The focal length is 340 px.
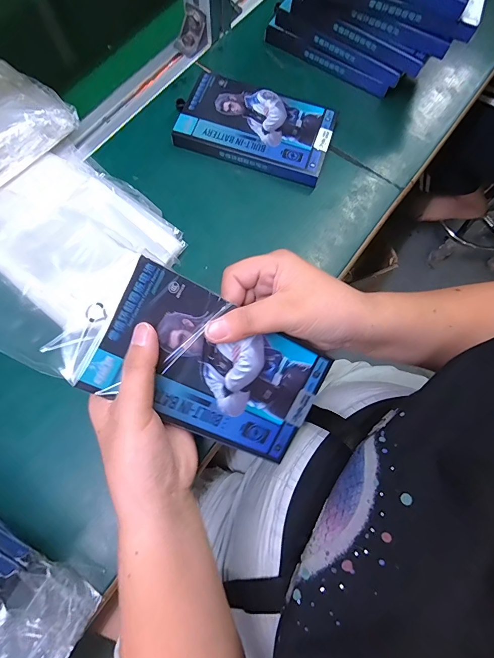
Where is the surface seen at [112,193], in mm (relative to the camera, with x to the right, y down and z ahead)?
(-138, -140, 352)

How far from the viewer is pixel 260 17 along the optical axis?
0.428 m

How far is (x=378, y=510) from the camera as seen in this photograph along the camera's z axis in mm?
189

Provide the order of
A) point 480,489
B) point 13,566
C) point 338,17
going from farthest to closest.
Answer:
1. point 338,17
2. point 13,566
3. point 480,489

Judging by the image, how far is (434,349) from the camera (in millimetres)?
284

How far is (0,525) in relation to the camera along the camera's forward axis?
266 mm

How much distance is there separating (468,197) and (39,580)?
1.207 metres

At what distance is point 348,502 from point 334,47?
475mm

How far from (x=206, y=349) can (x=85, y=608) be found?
21.6cm

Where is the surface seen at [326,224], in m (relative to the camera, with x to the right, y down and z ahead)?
(0.085, -0.113, 0.367)

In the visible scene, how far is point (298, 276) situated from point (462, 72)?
40.7 cm

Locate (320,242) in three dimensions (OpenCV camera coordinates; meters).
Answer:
(0.078, -0.091, 0.360)

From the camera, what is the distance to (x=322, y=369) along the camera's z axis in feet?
0.883

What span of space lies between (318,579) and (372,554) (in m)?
0.031

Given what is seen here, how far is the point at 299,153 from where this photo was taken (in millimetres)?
365

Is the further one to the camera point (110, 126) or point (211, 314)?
point (110, 126)

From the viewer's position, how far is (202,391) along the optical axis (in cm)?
24.3

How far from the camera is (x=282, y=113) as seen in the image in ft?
1.241

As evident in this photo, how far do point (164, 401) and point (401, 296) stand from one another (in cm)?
20.1

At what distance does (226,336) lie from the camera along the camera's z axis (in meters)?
0.230

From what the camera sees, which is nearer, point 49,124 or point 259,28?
point 49,124

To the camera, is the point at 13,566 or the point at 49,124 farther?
the point at 49,124

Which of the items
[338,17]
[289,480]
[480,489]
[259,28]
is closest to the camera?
[480,489]
